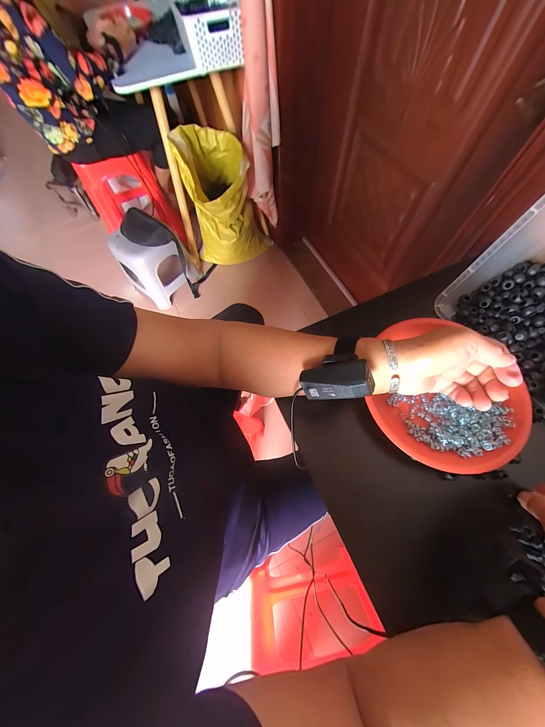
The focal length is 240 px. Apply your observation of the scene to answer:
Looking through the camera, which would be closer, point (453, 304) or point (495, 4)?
point (453, 304)

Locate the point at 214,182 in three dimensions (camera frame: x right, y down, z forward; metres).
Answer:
(-0.298, -0.931, 1.230)

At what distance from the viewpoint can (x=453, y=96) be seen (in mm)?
545

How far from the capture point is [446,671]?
18.4cm

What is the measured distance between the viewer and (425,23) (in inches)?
20.52

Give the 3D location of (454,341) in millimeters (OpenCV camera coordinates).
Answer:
(171, -20, 223)

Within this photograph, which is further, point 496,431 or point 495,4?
point 495,4

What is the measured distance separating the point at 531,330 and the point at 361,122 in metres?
0.86

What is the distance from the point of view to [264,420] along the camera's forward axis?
107.2 cm

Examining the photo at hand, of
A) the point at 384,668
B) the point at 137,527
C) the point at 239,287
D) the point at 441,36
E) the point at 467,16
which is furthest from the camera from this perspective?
the point at 239,287

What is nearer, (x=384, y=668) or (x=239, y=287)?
(x=384, y=668)

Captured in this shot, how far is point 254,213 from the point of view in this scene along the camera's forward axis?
126.0 centimetres

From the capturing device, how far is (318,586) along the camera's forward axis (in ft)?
2.28

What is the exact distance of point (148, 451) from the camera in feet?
0.70

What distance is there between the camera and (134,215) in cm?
99.5

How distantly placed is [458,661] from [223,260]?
1.46 metres

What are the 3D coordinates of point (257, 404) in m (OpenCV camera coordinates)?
(-0.065, 0.185, 1.076)

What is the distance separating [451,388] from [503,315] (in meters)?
0.17

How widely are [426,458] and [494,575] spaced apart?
0.10 meters

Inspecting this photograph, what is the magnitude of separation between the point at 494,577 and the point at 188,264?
139.7 cm

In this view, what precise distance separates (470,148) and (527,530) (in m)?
0.77

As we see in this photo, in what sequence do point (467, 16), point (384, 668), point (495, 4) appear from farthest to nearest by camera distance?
1. point (467, 16)
2. point (495, 4)
3. point (384, 668)

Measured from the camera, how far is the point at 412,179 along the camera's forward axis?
725mm
